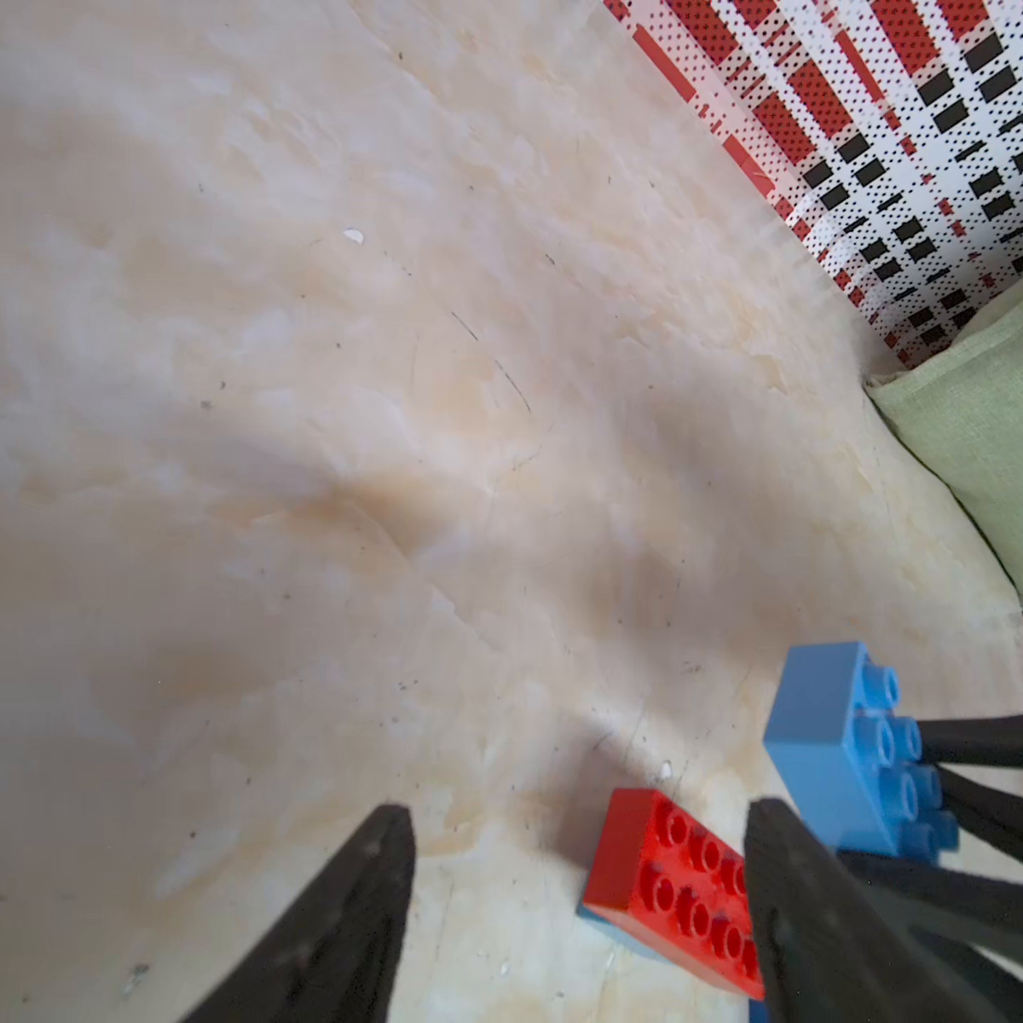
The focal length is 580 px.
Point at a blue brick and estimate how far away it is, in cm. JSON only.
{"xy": [844, 748], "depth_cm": 12.8}
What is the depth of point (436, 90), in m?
0.257
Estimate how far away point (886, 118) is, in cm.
48.5
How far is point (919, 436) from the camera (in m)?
0.533
